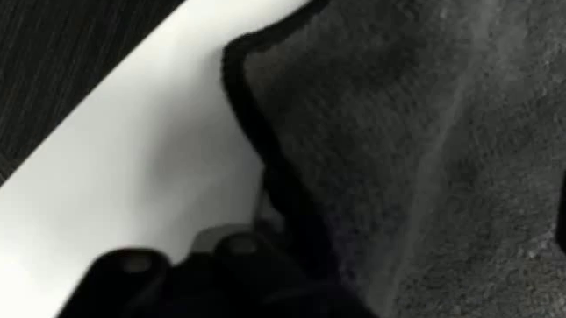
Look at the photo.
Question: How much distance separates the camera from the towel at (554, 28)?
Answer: Roughly 0.187 m.

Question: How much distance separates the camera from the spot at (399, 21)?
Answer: Roughly 0.183 m.

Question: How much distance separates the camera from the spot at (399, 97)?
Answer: Roughly 0.181 m.

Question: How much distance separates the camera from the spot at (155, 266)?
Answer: Roughly 0.115 m.

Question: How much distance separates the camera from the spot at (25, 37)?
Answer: Roughly 0.919 m.

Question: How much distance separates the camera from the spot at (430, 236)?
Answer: Roughly 0.185 m.

